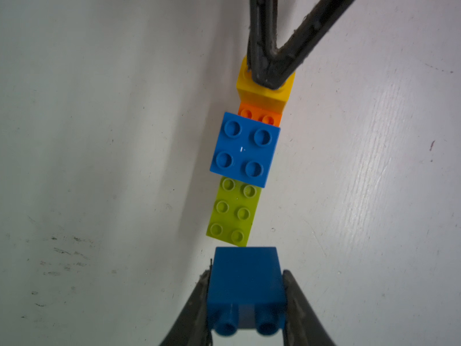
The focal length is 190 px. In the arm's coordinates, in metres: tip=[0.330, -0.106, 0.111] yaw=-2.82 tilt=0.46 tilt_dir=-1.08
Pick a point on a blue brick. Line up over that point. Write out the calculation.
Blue brick: at (246, 287)
Spot straight below the gripper: (248, 280)
Offset right in the image: about 0.001 m
Offset up in the image: about 0.006 m (measured in the arm's xy plane; from this camera angle, the point appears below the landing spot)
Image right, in the arm's axes = (cos(yaw), sin(yaw)) = (cos(-2.82), sin(-2.82)) = (-0.949, -0.316)
Image up, in the arm's axes = (-sin(yaw), cos(yaw)) = (0.316, -0.949)
Move = offset right * image right + offset up * image up = 0.001 * (-0.949, -0.316) + 0.006 * (0.316, -0.949) = (0.001, -0.006) m
New position = tip + move = (0.330, -0.106) + (0.001, -0.006) = (0.331, -0.112) m
Length of the move = sqrt(0.001^2 + (-0.006)^2) = 0.006 m
Lined up before the move (within 0.02 m)? 0.006 < 0.02, so yes
